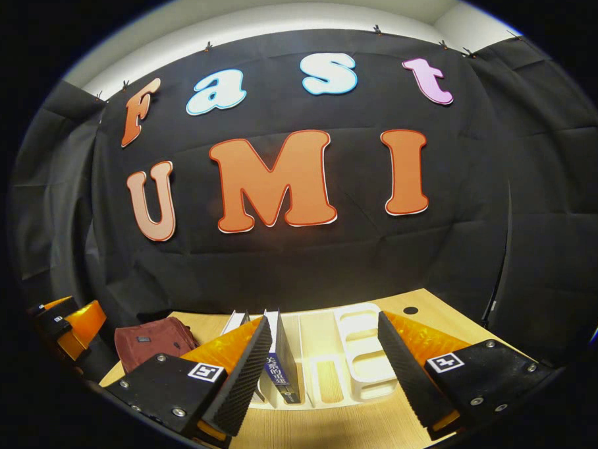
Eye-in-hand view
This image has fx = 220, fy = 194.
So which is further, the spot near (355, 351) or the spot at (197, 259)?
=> the spot at (197, 259)
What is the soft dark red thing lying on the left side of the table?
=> It looks like a fabric bag or pouch.
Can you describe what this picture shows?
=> A gripper with orange and black fingers reaches toward a wooden table holding a dark red fabric item, books and a white organizer, in front of a black curtain with colorful letters spelling "Fast UMI".
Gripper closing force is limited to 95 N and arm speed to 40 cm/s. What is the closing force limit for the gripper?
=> 95 N
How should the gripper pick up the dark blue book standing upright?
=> Close the fingers on both sides of its spine and lift it straight up.
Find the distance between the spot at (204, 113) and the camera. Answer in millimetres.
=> 542 millimetres
